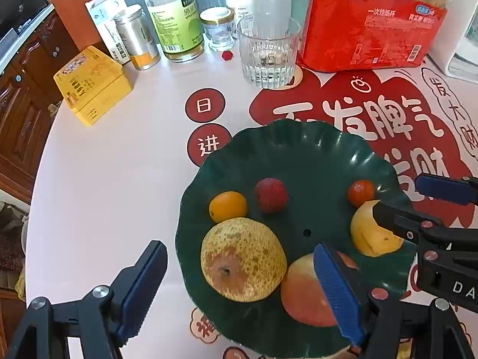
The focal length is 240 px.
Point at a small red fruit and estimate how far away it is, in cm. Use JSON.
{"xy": [362, 190], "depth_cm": 21.5}
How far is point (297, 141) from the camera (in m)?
0.252
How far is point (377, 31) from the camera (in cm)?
24.1
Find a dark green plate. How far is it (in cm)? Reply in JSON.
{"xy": [317, 161], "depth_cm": 24.9}
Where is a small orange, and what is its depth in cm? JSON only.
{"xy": [229, 204], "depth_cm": 21.3}
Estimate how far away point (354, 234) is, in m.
0.194
